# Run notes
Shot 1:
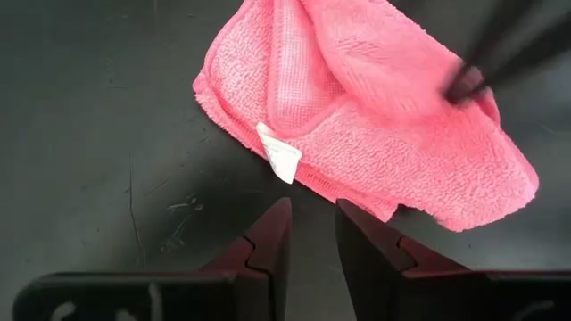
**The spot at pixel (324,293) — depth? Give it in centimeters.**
That's 18.8 cm.

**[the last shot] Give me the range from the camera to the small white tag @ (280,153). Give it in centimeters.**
It's 17.0 cm away.

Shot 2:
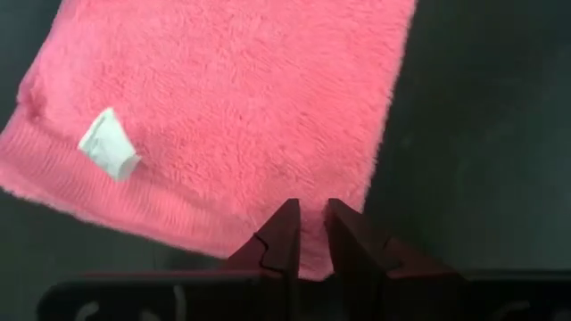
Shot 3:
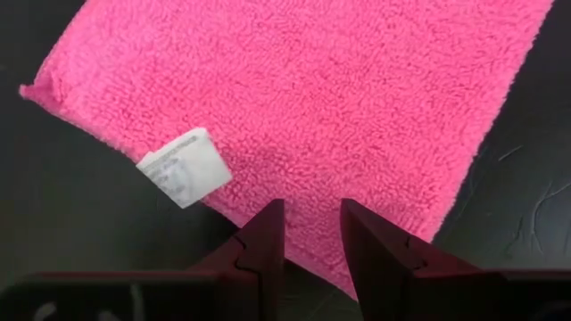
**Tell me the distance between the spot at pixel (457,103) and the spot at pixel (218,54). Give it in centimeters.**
Close to 10.7 cm.

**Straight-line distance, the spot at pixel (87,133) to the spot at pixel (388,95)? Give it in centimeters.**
Looks like 12.6 cm.

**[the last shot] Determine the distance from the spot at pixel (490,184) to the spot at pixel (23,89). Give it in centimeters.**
My estimate is 20.1 cm.

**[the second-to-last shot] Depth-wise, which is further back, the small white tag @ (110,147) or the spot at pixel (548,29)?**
My answer is the spot at pixel (548,29).

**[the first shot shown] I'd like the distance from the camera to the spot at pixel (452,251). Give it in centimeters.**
Around 21.4 cm.

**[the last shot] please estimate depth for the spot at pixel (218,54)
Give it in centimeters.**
I'd say 11.9 cm.

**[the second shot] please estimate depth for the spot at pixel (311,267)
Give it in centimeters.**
Estimated at 11.3 cm.

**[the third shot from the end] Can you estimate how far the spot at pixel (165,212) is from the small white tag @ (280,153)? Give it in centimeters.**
Straight line: 7.4 cm.

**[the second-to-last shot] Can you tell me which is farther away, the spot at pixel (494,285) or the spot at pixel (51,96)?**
The spot at pixel (51,96), I'd say.

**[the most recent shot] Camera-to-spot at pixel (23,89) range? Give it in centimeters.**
11.2 cm.

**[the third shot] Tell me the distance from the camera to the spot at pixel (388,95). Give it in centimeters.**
Depth: 12.5 cm.

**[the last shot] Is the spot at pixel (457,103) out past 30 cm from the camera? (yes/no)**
no

